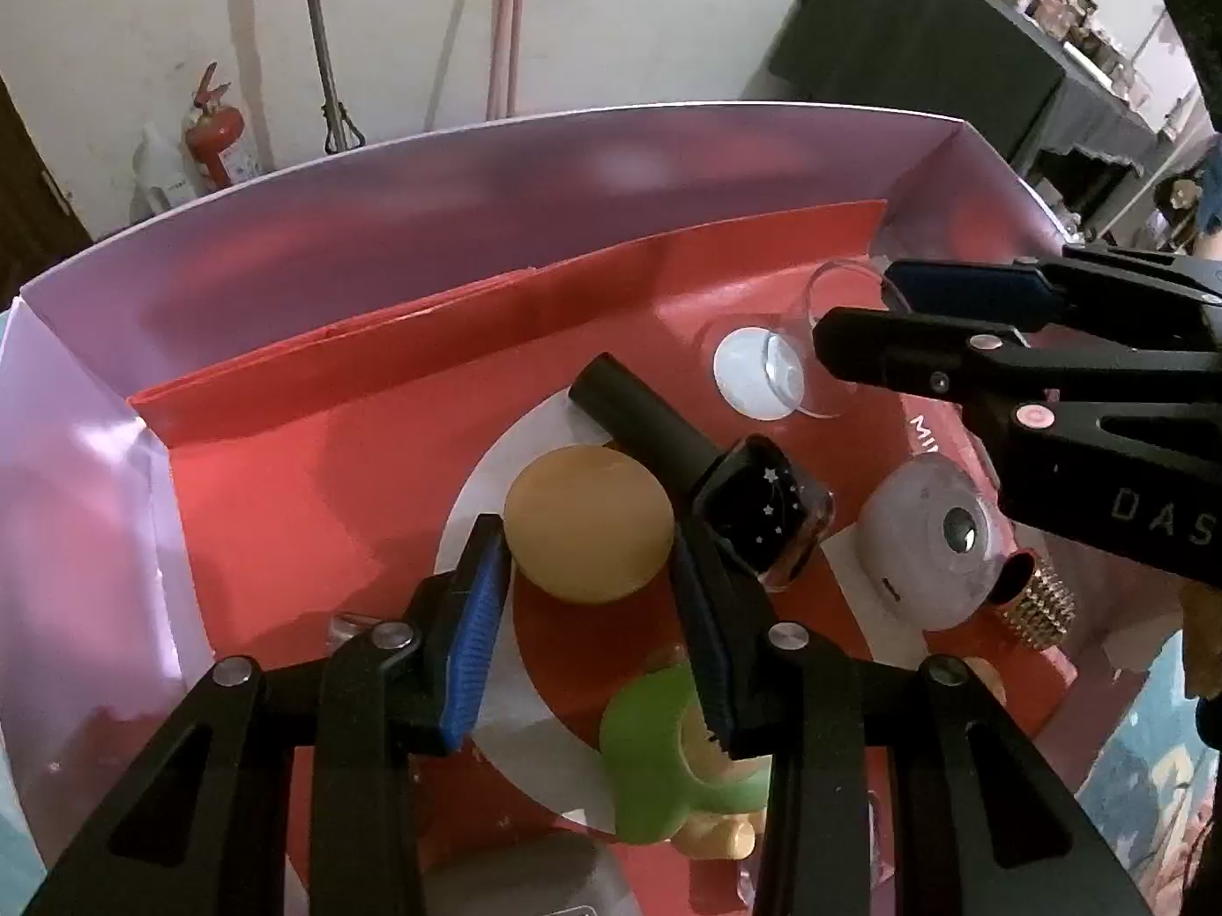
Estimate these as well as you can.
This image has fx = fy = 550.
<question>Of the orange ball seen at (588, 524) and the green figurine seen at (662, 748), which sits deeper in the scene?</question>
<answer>orange ball</answer>
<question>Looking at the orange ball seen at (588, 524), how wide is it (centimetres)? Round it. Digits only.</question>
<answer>4</answer>
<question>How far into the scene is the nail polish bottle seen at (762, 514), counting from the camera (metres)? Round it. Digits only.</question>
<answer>0.13</answer>
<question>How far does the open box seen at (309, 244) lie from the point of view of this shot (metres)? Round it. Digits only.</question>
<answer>0.11</answer>
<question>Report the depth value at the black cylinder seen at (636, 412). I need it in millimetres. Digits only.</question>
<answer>139</answer>
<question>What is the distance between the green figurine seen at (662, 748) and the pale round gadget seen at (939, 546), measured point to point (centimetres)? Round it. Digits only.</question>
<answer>9</answer>
